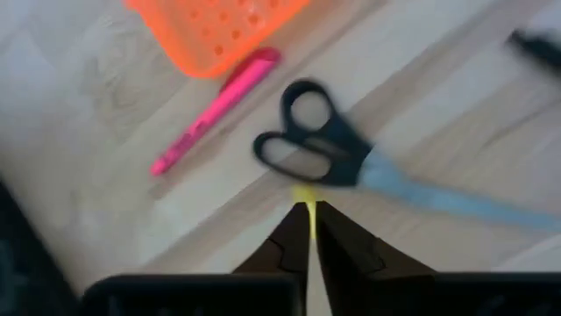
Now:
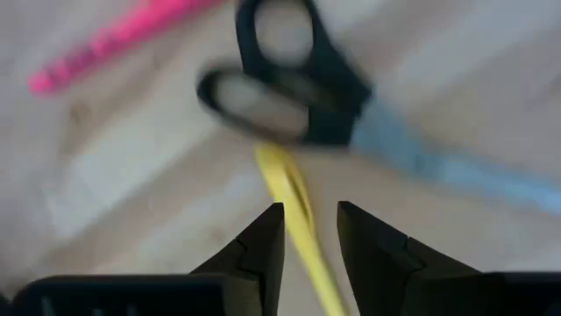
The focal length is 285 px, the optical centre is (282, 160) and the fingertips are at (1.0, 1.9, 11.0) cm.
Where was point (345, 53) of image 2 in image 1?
[352, 121]
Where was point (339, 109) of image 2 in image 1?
[350, 159]
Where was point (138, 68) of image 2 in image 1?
[211, 136]
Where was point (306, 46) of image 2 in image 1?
[326, 118]
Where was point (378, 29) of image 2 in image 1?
[375, 104]
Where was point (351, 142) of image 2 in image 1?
[360, 182]
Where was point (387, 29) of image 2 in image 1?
[379, 105]
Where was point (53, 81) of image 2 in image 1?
[166, 163]
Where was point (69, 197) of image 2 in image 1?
[153, 230]
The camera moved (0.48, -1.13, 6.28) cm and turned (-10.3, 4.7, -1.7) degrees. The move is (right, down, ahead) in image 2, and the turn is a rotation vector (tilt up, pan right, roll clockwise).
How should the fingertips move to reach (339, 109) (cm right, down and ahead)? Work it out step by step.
Match in image 1: (350, 159)
Lens distortion: small, but the shift is too small to rely on once the turn is undone
Depth by eye ≈ 13.5 cm
Right of the camera = (x − centre x) × depth / focal length = (339 − 282) × 13.5 / 285 = 2.7 cm
Down from the camera = (y − centre y) × depth / focal length = (109 − 160) × 13.5 / 285 = -2.4 cm
From the fingertips = (right, down, depth) − fingertips = (2.7, -2.4, 13.5) − (1.0, 1.9, 11.0) = (1.7, -4.3, 2.5) cm
Would the fingertips close on that exact spot? no
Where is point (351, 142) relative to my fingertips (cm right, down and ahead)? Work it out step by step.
Match in image 1: (360, 182)
Lens distortion: small
Without the rotation = (360, 182) rotated by (10.3, -4.7, 1.7) degrees = (336, 133)
Disparity in x = 336 − 351 = -15 px
Pixels from centre = 336 − 282 = 54 px
Depth = (focal length × move right − pixels from centre × move ahead) / disparity = (285 × 0.48 − 54 × 6.28) / (-15) = (136.8 − 339.12) / (-15) = -202.32 / (-15) = 13.5 cm
Right of the camera = (x − centre x) × depth / focal length = (351 − 282) × 13.5 / 285 = 3.3 cm
Down from the camera = (y − centre y) × depth / focal length = (142 − 160) × 13.5 / 285 = -0.9 cm
From the fingertips = (right, down, depth) − fingertips = (3.3, -0.9, 13.5) − (1.0, 1.9, 11.0) = (2.3, -2.8, 2.5) cm
Would the fingertips close on that exact spot? no
